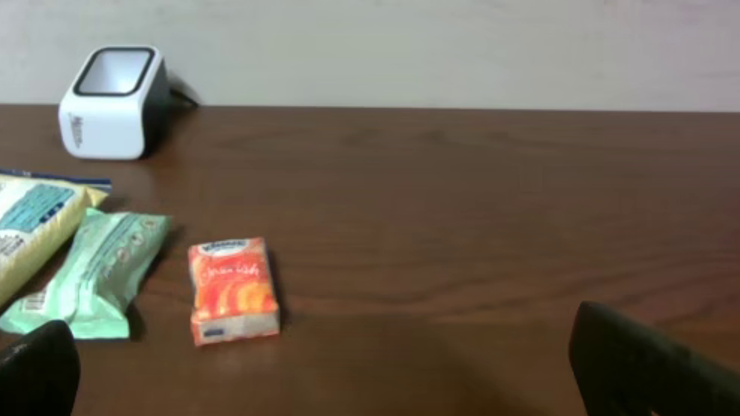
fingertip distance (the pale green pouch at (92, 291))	240 millimetres
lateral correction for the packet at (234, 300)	Left by 47 millimetres
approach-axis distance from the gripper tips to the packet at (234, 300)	163 millimetres
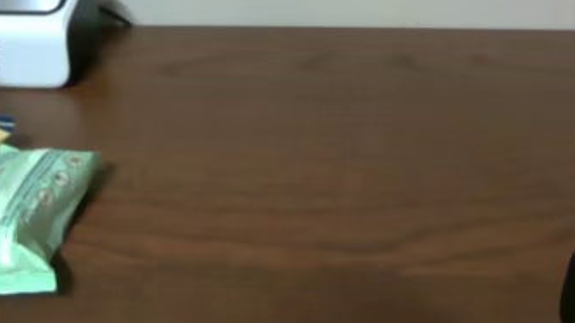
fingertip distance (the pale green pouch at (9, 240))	231 millimetres
